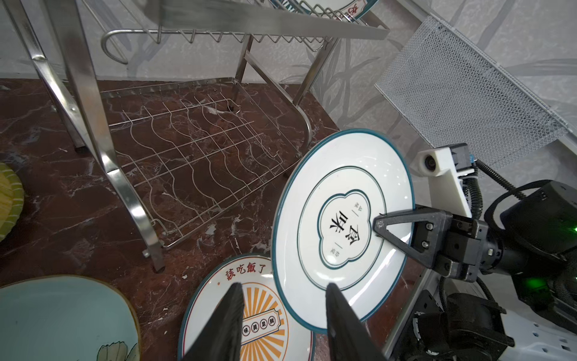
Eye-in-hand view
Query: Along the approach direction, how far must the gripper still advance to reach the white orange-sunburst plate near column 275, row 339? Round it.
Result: 12 cm.
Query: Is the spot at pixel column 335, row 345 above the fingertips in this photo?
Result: No.
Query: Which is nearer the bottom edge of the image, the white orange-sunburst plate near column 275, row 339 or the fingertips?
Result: The white orange-sunburst plate near column 275, row 339.
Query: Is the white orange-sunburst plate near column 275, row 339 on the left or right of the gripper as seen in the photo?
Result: Left.
